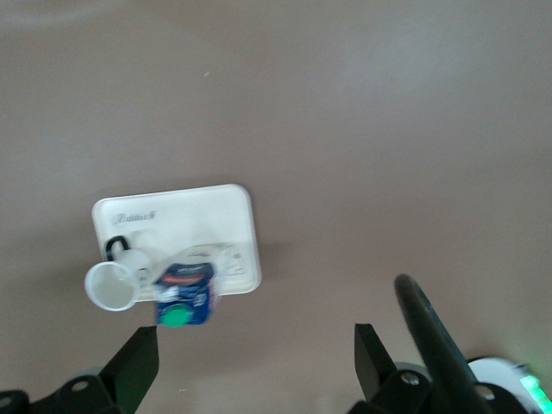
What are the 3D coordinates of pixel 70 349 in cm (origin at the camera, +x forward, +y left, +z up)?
(74.5, 46.8, -31.9)

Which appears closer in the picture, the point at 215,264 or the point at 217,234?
the point at 215,264

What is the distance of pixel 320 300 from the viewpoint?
2.219 ft

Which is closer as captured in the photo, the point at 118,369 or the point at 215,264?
the point at 118,369

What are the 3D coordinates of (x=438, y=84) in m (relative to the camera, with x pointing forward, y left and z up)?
(0.563, -0.273, 0.211)

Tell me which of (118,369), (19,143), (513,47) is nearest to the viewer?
(118,369)

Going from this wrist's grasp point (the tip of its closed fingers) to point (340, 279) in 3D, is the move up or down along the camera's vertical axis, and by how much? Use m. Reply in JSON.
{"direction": "down", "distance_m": 0.080}

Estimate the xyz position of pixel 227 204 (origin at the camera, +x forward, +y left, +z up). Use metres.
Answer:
(0.630, 0.096, 0.007)

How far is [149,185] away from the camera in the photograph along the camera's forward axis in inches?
25.05

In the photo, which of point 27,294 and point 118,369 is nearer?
point 118,369

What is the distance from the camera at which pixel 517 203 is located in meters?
0.604

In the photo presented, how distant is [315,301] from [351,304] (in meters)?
0.073

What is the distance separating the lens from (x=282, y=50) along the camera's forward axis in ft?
1.853

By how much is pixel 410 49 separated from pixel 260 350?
648 mm

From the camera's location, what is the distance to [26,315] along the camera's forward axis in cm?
72.9

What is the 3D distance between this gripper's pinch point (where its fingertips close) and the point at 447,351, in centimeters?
8.5

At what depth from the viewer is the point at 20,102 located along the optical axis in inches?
24.13

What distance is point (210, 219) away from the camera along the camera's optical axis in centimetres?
64.0

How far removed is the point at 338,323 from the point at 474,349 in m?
0.287

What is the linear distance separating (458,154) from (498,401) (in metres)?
0.581

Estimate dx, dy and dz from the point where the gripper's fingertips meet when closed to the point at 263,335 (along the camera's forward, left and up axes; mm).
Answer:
(541, 20, -208)

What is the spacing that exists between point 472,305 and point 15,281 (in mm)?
952

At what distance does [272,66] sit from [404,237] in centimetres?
39.4

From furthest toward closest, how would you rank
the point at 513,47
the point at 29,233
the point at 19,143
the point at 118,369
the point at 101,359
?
the point at 101,359 → the point at 29,233 → the point at 19,143 → the point at 513,47 → the point at 118,369

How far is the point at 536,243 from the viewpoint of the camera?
62.0 cm

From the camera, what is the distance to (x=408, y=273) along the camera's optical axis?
25.60 inches

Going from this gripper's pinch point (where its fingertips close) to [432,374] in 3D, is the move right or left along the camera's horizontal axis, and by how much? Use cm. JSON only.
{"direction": "right", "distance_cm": 6.3}
